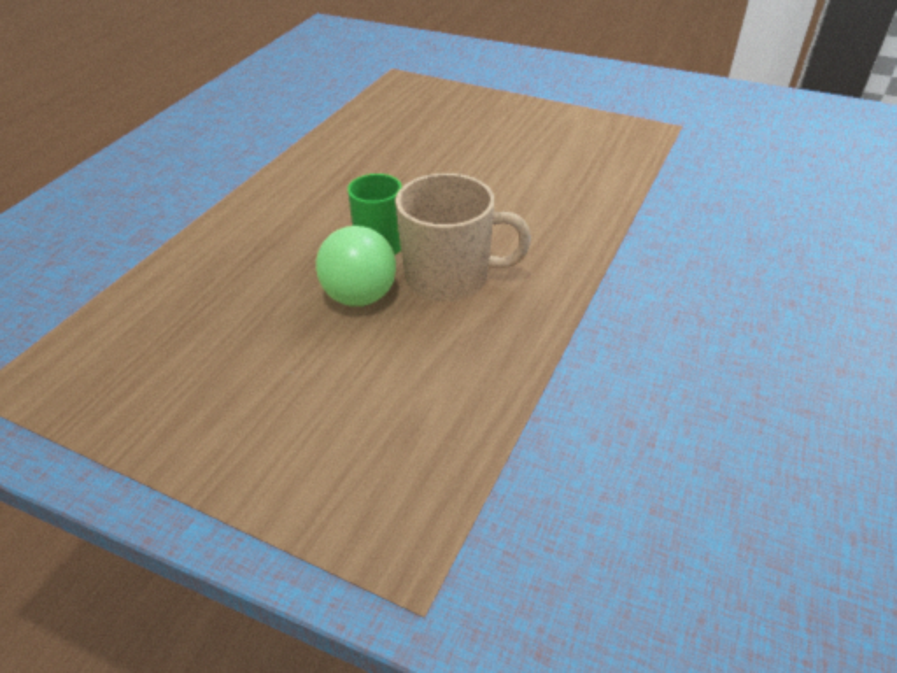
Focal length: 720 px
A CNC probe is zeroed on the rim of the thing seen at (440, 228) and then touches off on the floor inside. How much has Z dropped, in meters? 0.077 metres
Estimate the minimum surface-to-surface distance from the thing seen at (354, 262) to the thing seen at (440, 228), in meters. 0.009 metres
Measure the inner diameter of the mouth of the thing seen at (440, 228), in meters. 0.075 metres
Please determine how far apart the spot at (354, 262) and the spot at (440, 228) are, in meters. 0.073 metres
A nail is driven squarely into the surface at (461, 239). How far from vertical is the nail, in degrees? 89°
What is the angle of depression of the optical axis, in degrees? 43°
